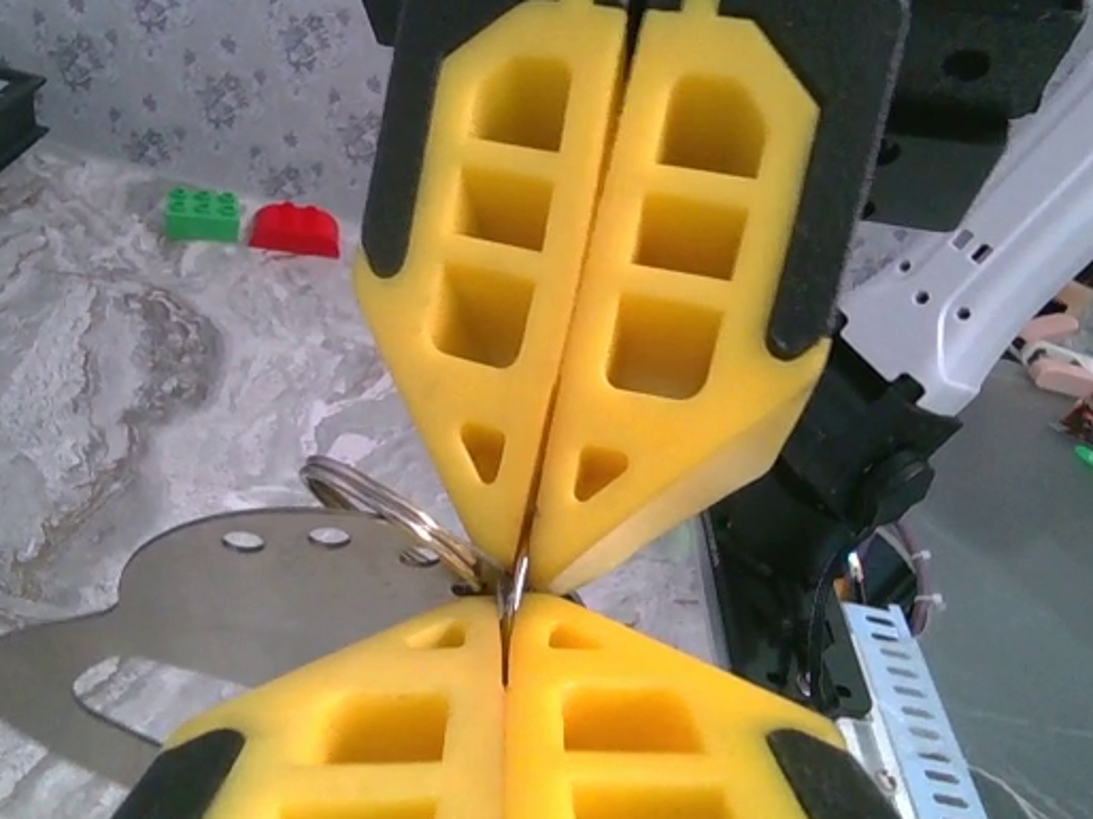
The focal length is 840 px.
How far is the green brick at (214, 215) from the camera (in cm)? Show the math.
Real size: about 4.8 cm
Endpoints: (167, 212), (241, 217)
Apparent size = sqrt((241 - 167)^2 + (217 - 212)^2) = 74 px
Depth = focal length * real size / apparent size = 840 * 4.8 / 74 = 54.5 cm
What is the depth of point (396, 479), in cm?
45.4
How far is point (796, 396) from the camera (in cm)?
8.3
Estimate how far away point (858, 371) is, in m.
0.390
